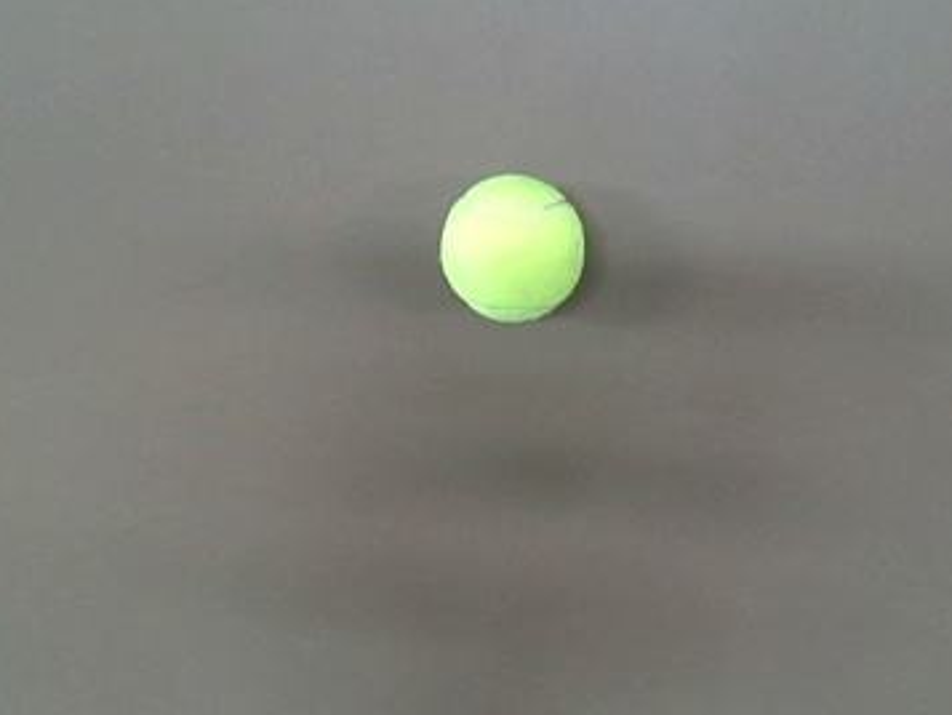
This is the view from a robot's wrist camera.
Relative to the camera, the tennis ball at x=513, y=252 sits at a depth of 46 cm.
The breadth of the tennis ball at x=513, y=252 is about 6 cm.
